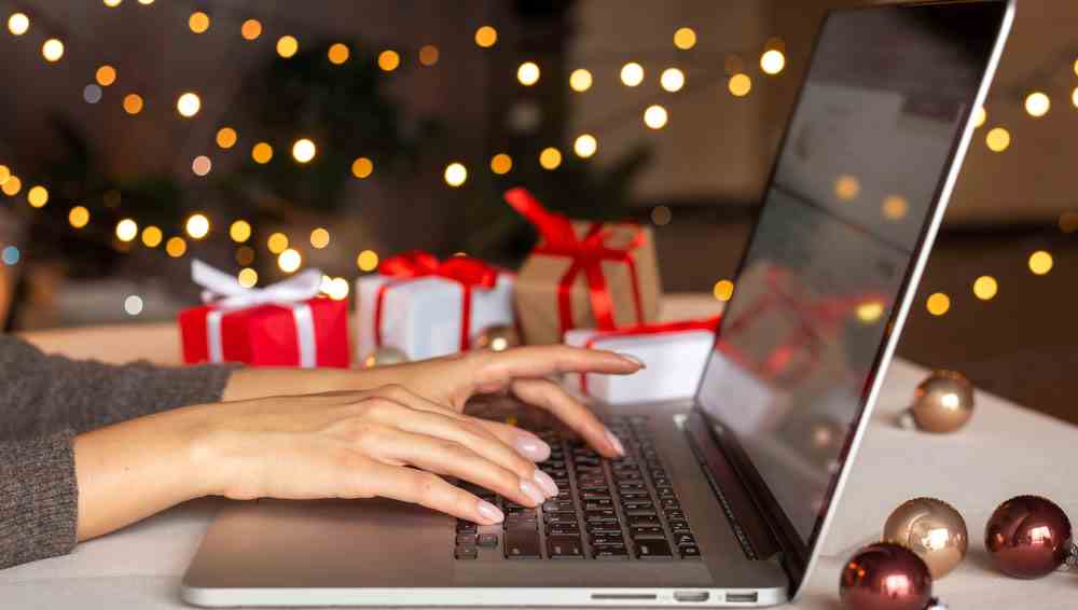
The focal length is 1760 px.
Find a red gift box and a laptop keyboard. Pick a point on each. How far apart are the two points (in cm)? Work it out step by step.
Red gift box: at (265, 323), depth ≈ 108.1 cm
Laptop keyboard: at (590, 509), depth ≈ 86.1 cm
Offset in the image plane ≈ 21.2 cm
Depth offset = 108.1 − 86.1 = 22.0 cm
Total distance = √(offset in the image plane² + depth offset²) = √(21.2² + 22.0²) = 30.6 cm
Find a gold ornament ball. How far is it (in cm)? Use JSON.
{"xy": [929, 534], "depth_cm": 80.8}
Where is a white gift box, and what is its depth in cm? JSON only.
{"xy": [427, 314], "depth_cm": 114.8}
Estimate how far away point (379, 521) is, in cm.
84.6
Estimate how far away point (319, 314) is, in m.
1.096
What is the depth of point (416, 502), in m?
0.835
